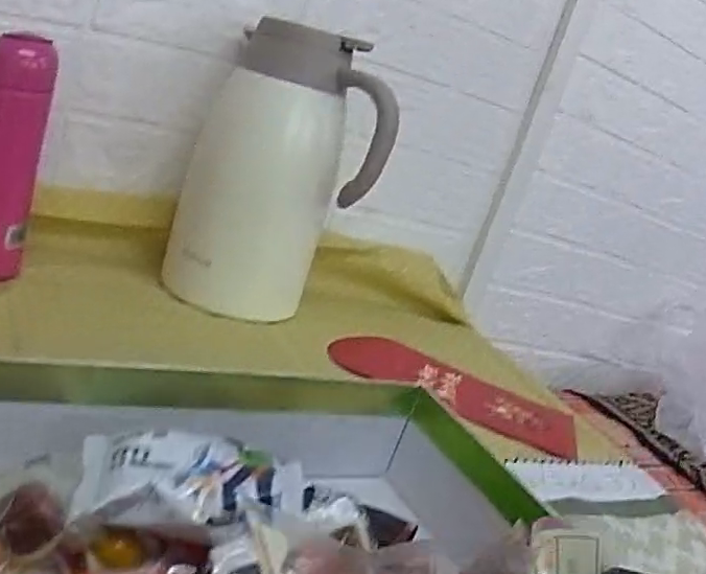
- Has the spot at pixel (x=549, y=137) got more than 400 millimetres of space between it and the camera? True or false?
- True.
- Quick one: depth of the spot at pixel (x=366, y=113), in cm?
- 78.7 centimetres.
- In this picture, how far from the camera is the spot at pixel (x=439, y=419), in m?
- 0.446 metres.
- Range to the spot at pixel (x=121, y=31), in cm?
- 64.8 centimetres.
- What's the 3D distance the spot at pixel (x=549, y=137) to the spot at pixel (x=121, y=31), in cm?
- 49.8 centimetres.
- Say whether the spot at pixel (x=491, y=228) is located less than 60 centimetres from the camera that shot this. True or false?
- False.
